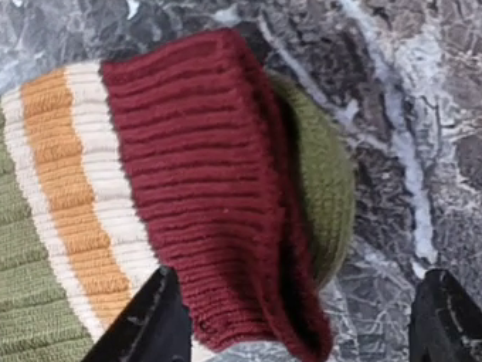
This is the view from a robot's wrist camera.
The axial distance from the jaws to the dark red cuff at pixel [202, 192] is 0.023 m.
Lining my fingers up with the dark red cuff at pixel [202, 192] takes a sideways move of 0.020 m to the left.
